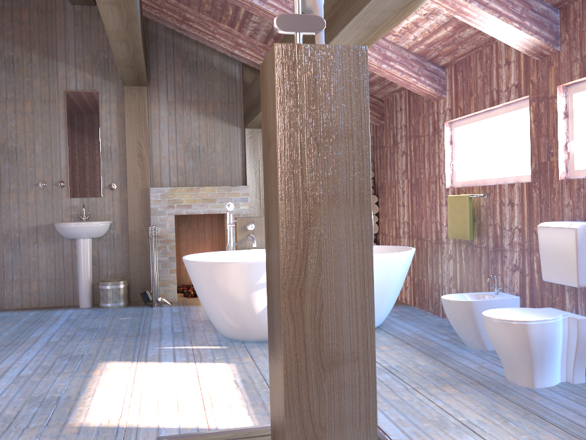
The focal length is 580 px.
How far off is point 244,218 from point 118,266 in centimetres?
203

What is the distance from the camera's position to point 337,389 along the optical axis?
1568 mm

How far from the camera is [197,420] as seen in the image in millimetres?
2909

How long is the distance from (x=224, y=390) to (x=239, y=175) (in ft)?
12.9

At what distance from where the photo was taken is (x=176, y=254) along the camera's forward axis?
26.2 feet

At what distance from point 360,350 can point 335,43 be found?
88.5 inches

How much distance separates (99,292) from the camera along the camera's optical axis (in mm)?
6658

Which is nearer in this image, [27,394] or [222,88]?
[27,394]

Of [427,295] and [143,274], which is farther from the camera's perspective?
[143,274]

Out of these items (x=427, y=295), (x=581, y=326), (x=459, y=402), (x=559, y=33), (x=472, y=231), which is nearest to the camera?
(x=459, y=402)

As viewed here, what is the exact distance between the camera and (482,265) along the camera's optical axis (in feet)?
15.0

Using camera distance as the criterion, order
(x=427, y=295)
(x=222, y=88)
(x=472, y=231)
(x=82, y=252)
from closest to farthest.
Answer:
(x=472, y=231)
(x=427, y=295)
(x=82, y=252)
(x=222, y=88)

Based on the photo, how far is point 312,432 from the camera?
1.56 meters

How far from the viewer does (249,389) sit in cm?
338

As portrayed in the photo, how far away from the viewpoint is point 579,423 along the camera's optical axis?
2724 millimetres

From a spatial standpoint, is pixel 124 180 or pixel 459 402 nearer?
pixel 459 402

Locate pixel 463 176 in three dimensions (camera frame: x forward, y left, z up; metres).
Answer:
(5.18, -1.51, 0.39)

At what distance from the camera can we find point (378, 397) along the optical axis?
10.4ft

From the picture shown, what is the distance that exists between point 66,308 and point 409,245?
376cm

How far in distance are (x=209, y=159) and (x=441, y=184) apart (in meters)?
2.88

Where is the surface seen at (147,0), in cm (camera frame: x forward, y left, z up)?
(605, 152, 228)

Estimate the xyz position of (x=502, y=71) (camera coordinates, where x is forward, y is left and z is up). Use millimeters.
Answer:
(4202, -1515, 1073)

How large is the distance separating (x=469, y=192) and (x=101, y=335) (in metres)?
3.29
